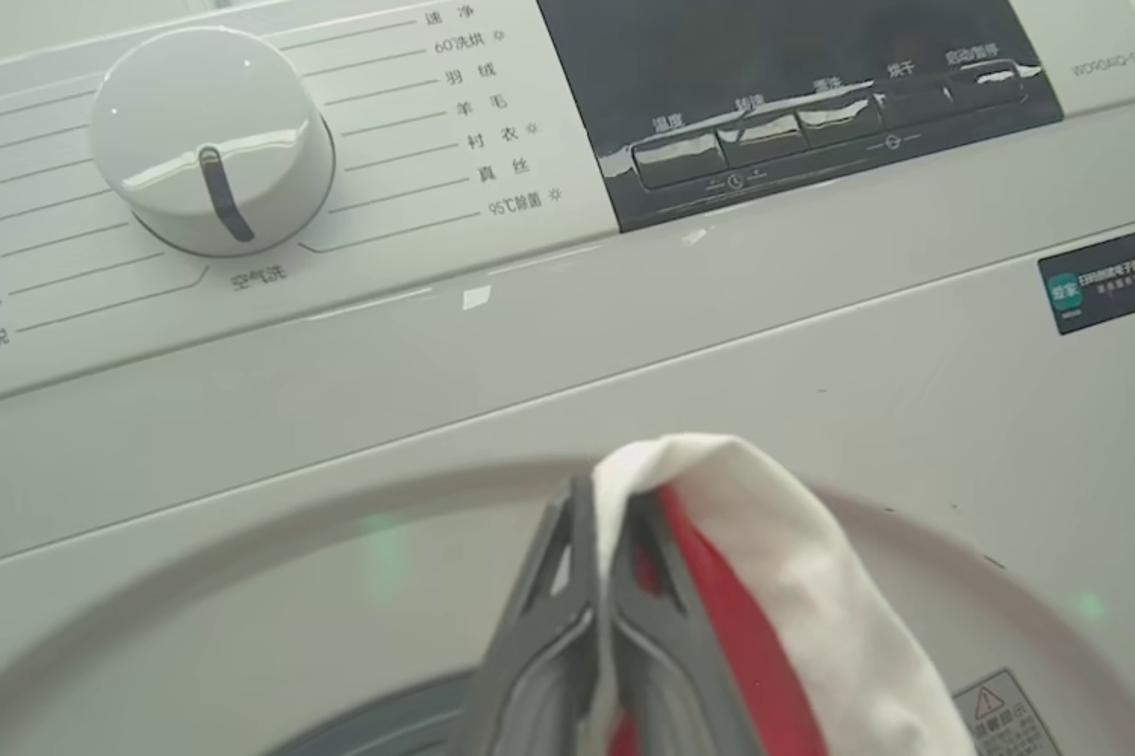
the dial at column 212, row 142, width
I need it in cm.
about 4.8 cm

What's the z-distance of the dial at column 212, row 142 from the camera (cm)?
about 16.9 cm

